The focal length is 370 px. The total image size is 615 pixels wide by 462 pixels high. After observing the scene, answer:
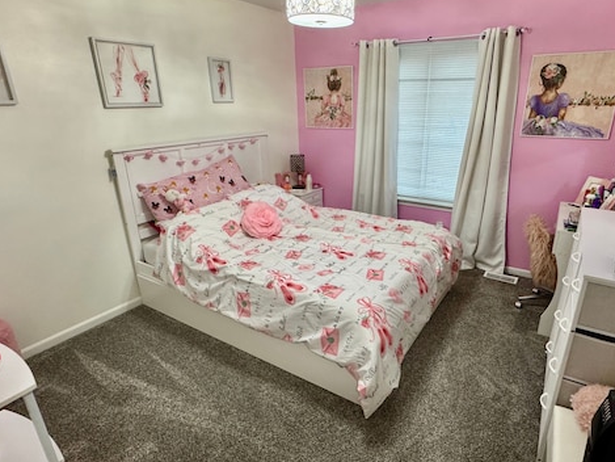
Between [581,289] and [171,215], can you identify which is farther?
[171,215]

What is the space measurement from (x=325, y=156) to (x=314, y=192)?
0.48 m

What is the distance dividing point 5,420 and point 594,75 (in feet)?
12.7

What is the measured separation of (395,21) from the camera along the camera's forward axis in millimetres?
3404

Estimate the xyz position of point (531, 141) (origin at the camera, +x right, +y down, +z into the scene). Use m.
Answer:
(1.92, -0.77, 2.99)

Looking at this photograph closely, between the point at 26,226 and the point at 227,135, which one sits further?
the point at 227,135

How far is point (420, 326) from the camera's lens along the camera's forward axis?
92.3 inches

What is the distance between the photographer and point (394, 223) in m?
3.05

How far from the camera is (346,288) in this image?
206 centimetres

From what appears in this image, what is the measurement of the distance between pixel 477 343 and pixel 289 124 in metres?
2.98

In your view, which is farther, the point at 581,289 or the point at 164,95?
the point at 164,95

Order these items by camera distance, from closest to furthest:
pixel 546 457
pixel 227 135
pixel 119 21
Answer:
pixel 546 457 → pixel 119 21 → pixel 227 135

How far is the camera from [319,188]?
13.7 ft

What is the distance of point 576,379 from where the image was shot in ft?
4.41

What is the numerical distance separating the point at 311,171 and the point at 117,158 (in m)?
2.16

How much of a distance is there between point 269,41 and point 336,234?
219cm

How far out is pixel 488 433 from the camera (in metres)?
1.75

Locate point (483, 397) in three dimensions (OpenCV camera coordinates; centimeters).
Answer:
(99, 93, 198)

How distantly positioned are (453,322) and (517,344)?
1.48 feet

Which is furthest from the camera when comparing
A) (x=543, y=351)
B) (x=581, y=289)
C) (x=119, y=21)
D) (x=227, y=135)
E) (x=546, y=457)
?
(x=227, y=135)

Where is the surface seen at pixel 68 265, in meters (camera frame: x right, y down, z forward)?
(-1.61, 0.24, 2.71)

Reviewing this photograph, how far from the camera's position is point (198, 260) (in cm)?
250

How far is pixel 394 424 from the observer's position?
186 cm
